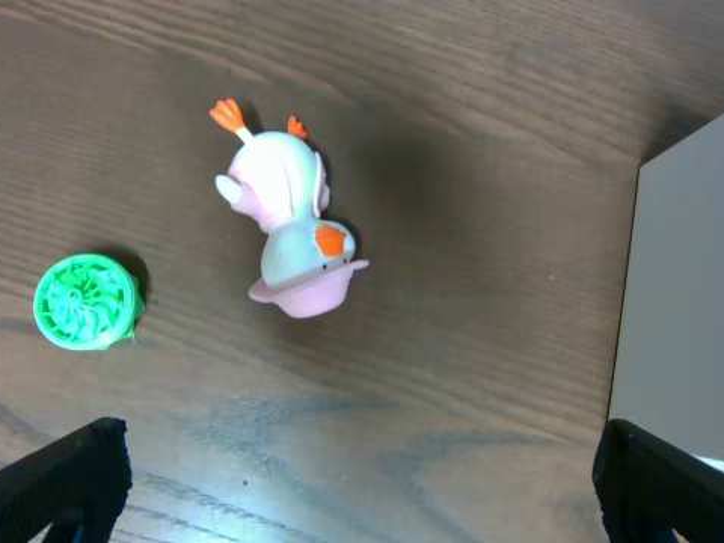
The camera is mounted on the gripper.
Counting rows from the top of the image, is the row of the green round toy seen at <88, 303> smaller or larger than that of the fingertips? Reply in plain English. The row number is smaller for the green round toy seen at <88, 303>.
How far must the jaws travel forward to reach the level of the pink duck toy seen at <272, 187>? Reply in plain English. Looks like 182 millimetres.
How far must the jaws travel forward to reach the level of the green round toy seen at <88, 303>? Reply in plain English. Looks like 152 millimetres.
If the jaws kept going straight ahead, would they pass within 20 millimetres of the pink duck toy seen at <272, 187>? No.
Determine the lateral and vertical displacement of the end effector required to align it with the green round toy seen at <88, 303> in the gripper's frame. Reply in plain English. It's 140 millimetres to the left and 56 millimetres down.
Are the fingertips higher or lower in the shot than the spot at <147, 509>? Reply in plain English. The fingertips are higher in the shot.
